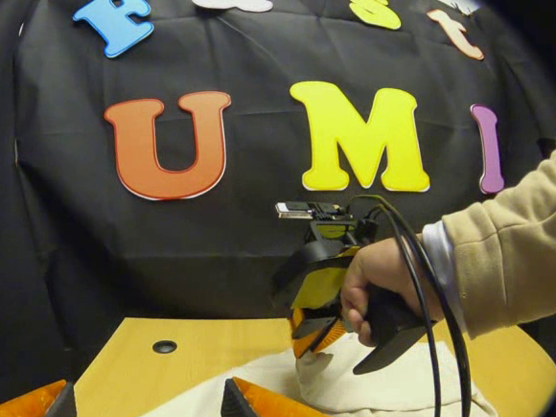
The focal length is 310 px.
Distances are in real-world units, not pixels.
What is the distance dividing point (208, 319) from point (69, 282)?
1.309 ft

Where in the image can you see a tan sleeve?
(519, 241)

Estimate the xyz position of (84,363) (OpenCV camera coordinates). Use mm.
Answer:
(-552, 537, 676)

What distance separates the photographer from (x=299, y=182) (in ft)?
2.327

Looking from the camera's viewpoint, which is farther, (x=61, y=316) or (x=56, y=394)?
(x=61, y=316)

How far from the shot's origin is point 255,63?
70.1 cm

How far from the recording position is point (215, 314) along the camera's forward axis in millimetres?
705

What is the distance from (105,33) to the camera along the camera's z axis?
639 mm

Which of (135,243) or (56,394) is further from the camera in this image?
(135,243)

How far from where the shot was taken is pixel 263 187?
2.314 ft

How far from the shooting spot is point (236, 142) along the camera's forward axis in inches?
27.56

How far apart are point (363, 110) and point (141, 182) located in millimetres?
582

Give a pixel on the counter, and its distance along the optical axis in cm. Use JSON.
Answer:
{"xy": [136, 366], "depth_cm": 45.9}

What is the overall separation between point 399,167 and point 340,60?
327mm

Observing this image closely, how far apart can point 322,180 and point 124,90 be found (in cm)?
54.0

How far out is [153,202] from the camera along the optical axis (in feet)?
2.206

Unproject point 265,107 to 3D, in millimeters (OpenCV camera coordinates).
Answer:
(-12, -269, 703)

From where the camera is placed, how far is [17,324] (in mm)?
517

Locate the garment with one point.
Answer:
[405, 386]
